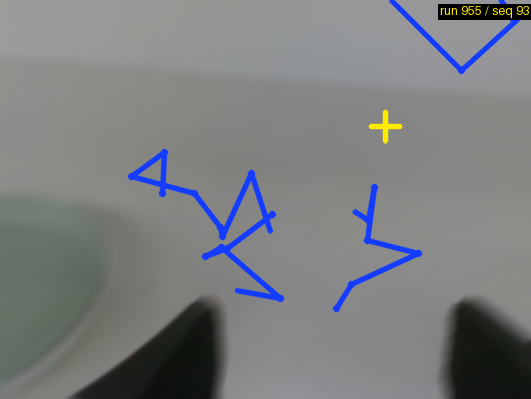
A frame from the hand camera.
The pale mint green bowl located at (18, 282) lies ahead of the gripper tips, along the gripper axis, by 22.1 cm.
